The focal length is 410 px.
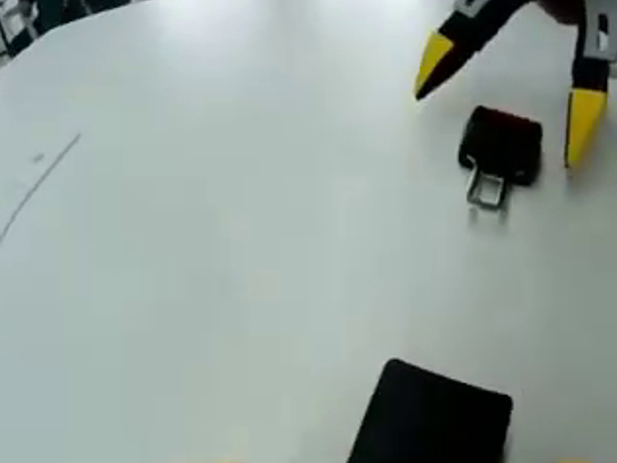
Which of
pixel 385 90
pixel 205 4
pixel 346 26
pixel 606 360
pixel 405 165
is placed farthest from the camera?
pixel 205 4

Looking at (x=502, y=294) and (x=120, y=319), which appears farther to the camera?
(x=120, y=319)

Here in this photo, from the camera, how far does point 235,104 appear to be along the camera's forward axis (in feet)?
1.106

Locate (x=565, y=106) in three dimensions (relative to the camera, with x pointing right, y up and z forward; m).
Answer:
(0.212, 0.114, 0.293)

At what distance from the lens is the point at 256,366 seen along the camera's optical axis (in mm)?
182

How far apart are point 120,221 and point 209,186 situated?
67 mm

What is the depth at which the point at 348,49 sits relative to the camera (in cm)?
38.7

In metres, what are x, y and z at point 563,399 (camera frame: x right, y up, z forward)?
(0.110, -0.074, 0.146)

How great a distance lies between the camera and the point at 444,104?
30.2cm

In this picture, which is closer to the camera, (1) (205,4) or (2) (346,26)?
(2) (346,26)

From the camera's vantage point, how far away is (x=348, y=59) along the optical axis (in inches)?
14.57

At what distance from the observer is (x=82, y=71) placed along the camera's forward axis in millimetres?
487

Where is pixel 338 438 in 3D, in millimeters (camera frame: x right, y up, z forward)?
(10, -84, 154)

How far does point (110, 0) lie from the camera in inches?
90.41

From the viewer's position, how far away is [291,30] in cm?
44.4

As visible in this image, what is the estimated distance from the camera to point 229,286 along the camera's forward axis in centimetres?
21.4

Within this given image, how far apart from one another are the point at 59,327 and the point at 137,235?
3.00 inches

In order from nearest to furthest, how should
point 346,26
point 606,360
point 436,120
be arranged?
point 606,360
point 436,120
point 346,26

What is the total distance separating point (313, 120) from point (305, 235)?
11.5 cm

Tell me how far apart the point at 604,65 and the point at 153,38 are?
541 millimetres

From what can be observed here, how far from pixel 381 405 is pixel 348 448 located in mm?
34

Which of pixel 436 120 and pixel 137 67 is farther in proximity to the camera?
pixel 137 67

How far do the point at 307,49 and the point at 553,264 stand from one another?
1.046 feet
